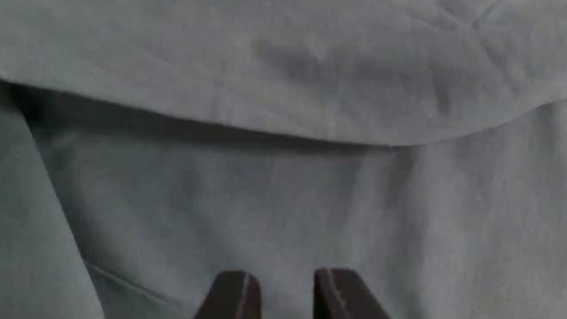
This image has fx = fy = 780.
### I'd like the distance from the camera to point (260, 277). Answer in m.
Around 0.311 m.

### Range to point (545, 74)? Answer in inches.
The depth is 13.1 in.

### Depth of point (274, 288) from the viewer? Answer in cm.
The camera is 31.0 cm from point (274, 288).

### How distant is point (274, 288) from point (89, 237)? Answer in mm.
Around 77 mm, point to point.

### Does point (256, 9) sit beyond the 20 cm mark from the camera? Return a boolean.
True

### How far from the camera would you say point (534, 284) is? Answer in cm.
Looks like 31.6 cm.

